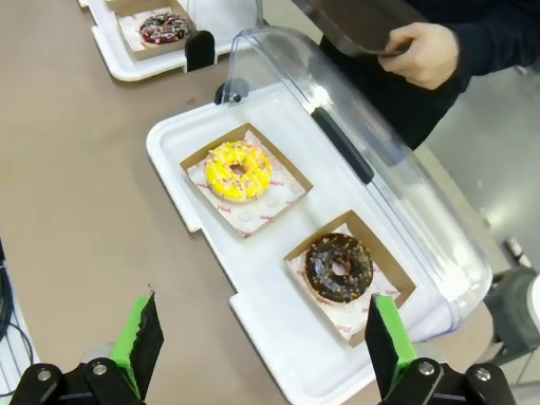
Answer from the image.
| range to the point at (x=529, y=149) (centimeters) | 216.0 |
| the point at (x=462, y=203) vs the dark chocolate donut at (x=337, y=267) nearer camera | dark chocolate donut at (x=337, y=267) |
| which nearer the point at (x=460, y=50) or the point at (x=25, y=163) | point at (x=460, y=50) |
